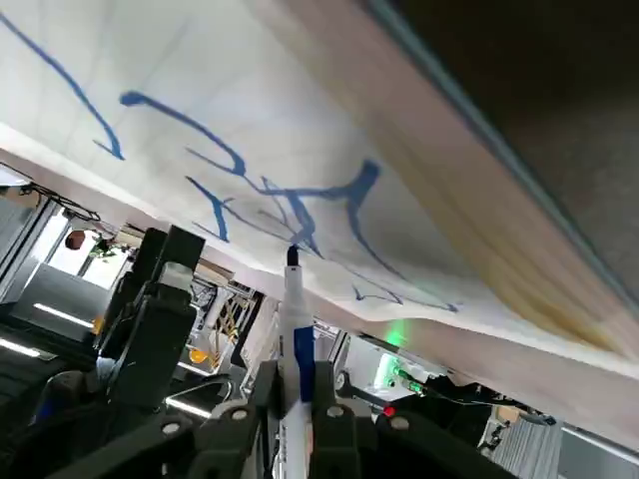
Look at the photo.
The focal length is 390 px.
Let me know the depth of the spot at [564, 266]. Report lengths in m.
roughly 0.073 m
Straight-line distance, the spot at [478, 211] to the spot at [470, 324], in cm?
roughly 10.4 cm
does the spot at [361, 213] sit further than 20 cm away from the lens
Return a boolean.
false
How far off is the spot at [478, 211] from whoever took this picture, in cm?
roughly 6.4 cm
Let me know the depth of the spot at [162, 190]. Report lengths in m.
roughly 0.122 m
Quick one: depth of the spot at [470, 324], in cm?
roughly 15.4 cm
